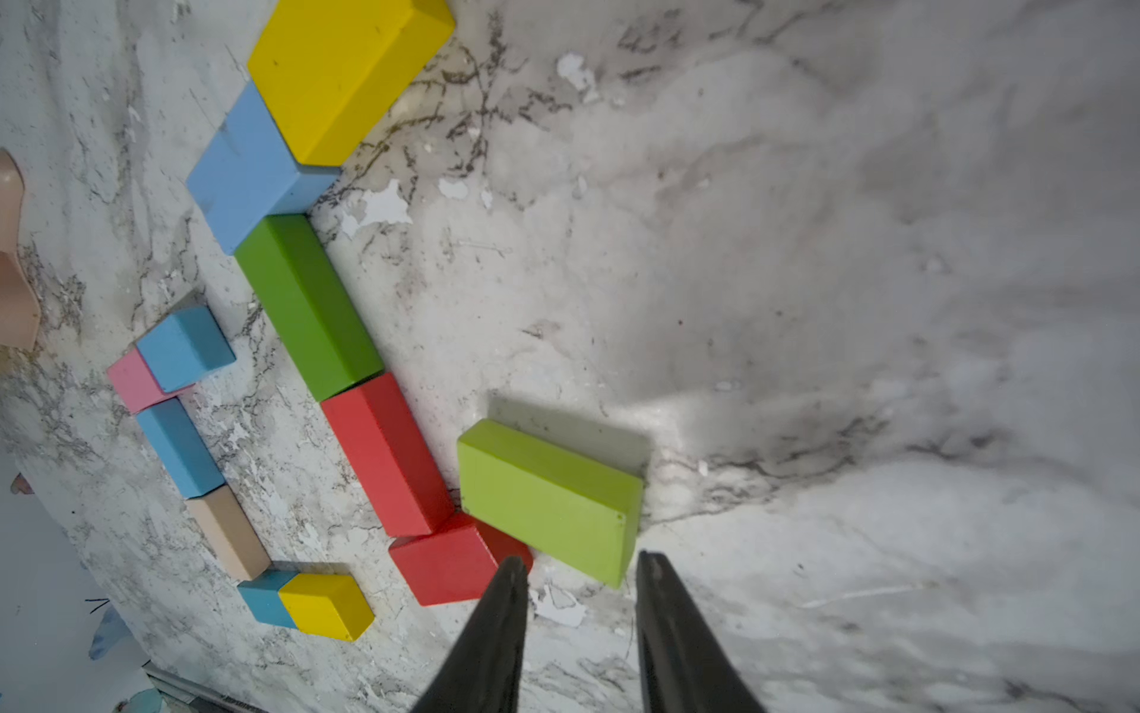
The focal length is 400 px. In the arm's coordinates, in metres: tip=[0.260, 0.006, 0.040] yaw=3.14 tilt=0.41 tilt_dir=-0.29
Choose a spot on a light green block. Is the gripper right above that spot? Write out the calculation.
Light green block: at (560, 501)
Where the gripper would land: (601, 527)
Error right in the picture ≈ -0.013 m
Error up in the picture ≈ 0.004 m
Picture right, in the arm's axes = (cos(yaw), sin(yaw)) = (cos(3.14), sin(3.14)) = (-1.000, 0.002)
Picture up, in the arm's axes = (-sin(yaw), cos(yaw)) = (-0.002, -1.000)
Move = error right × picture right + error up × picture up = -0.013 × (-1.000, 0.002) + 0.004 × (-0.002, -1.000) = (0.013, -0.004) m
Target = tip + move = (0.260, 0.006) + (0.013, -0.004) = (0.273, 0.002) m
Length of the move = √(0.013² + (-0.004)²) = 0.014 m
Lined up (within 0.02 m)? 0.014 < 0.02, so yes
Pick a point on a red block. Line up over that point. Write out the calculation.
Red block: at (370, 414)
Where the gripper would land: (601, 527)
Error right in the picture ≈ -0.093 m
Error up in the picture ≈ 0.011 m
Picture right, in the arm's axes = (cos(yaw), sin(yaw)) = (cos(3.14), sin(3.14)) = (-1.000, 0.002)
Picture up, in the arm's axes = (-sin(yaw), cos(yaw)) = (-0.002, -1.000)
Move = error right × picture right + error up × picture up = -0.093 × (-1.000, 0.002) + 0.011 × (-0.002, -1.000) = (0.093, -0.011) m
Target = tip + move = (0.260, 0.006) + (0.093, -0.011) = (0.353, -0.005) m
Length of the move = √(0.093² + (-0.011)²) = 0.094 m
Lined up to begin with (within 0.02 m)? 0.094 ≥ 0.02, so no
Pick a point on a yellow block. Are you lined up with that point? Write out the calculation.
Yellow block: at (322, 600)
Where the gripper would land: (601, 527)
Error right in the picture ≈ -0.164 m
Error up in the picture ≈ -0.115 m
Picture right, in the arm's axes = (cos(yaw), sin(yaw)) = (cos(3.14), sin(3.14)) = (-1.000, 0.002)
Picture up, in the arm's axes = (-sin(yaw), cos(yaw)) = (-0.002, -1.000)
Move = error right × picture right + error up × picture up = -0.164 × (-1.000, 0.002) + (-0.115) × (-0.002, -1.000) = (0.164, 0.115) m
Target = tip + move = (0.260, 0.006) + (0.164, 0.115) = (0.424, 0.121) m
Length of the move = √(0.164² + 0.115²) = 0.200 m
Lined up (within 0.02 m)? 0.200 ≥ 0.02, so no
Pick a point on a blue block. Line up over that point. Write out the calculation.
Blue block: at (247, 182)
Where the gripper would land: (601, 527)
Error right in the picture ≈ -0.129 m
Error up in the picture ≈ 0.085 m
Picture right, in the arm's axes = (cos(yaw), sin(yaw)) = (cos(3.14), sin(3.14)) = (-1.000, 0.002)
Picture up, in the arm's axes = (-sin(yaw), cos(yaw)) = (-0.002, -1.000)
Move = error right × picture right + error up × picture up = -0.129 × (-1.000, 0.002) + 0.085 × (-0.002, -1.000) = (0.129, -0.085) m
Target = tip + move = (0.260, 0.006) + (0.129, -0.085) = (0.389, -0.079) m
Length of the move = √(0.129² + (-0.085)²) = 0.154 m
Lined up to begin with (within 0.02 m)? 0.154 ≥ 0.02, so no
